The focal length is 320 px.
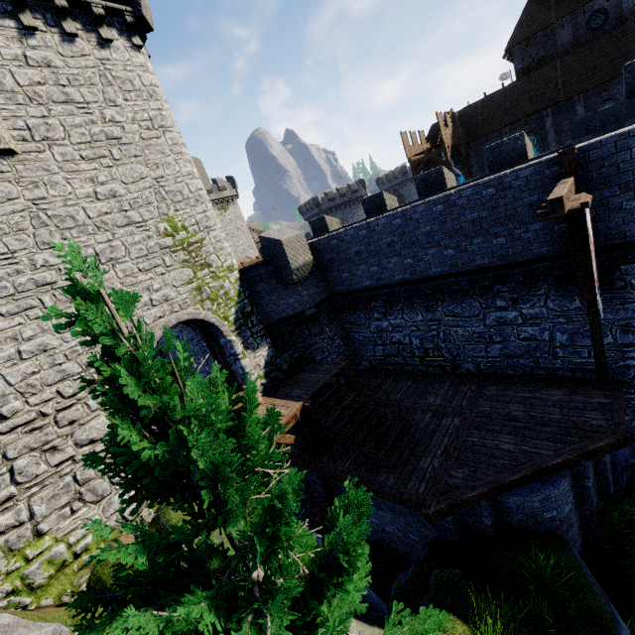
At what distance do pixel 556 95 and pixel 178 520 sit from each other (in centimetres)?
3655

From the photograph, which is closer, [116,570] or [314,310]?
[116,570]

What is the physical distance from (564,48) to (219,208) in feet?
139

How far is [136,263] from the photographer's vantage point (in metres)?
10.2

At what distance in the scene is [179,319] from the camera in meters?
10.9

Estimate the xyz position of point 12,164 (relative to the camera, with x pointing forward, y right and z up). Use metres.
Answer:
(8.30, -7.97, 4.01)

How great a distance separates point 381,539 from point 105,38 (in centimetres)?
1894

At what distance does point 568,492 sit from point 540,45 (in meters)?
35.6

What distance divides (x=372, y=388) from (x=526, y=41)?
33.1 metres

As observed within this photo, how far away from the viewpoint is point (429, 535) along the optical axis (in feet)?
31.1

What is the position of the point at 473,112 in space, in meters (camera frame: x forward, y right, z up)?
(29.88, 14.70, 19.28)

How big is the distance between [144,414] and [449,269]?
34.3 ft

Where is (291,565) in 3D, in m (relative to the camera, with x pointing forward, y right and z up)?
(3.86, -0.32, -3.01)

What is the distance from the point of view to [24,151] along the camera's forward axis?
8484mm

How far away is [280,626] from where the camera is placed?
111 inches

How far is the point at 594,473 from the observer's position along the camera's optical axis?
891cm

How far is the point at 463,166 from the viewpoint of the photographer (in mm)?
28516

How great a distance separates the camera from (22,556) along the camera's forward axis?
24.0 ft

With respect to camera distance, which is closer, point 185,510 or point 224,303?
point 185,510

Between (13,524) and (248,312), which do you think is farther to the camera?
(248,312)

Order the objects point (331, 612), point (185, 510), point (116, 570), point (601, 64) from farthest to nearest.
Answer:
1. point (601, 64)
2. point (331, 612)
3. point (185, 510)
4. point (116, 570)

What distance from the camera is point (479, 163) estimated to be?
3045cm

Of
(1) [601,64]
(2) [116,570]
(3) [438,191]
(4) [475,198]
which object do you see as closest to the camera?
(2) [116,570]
